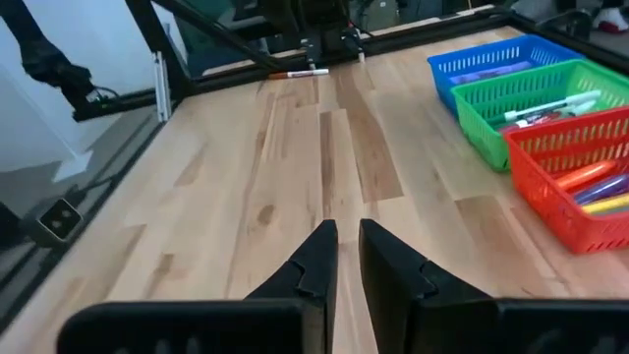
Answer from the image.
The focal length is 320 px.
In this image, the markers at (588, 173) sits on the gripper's right.
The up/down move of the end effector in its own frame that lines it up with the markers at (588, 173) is 0.042 metres down.
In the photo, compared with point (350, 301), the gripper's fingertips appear higher.
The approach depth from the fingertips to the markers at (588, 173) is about 0.178 metres.
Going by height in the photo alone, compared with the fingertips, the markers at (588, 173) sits higher.
